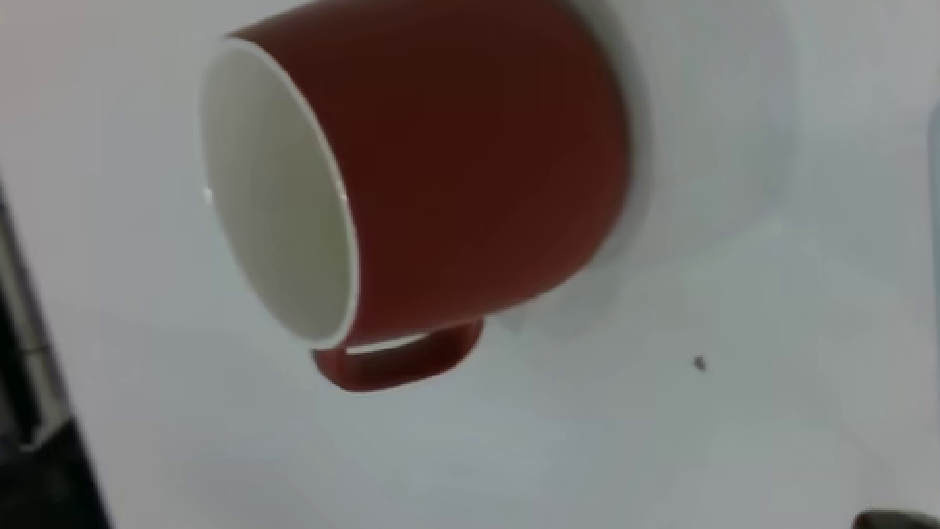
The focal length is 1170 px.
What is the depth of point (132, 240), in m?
0.659
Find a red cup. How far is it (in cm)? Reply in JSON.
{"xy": [415, 132], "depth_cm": 26.6}
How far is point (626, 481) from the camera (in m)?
0.362
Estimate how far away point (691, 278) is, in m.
0.310
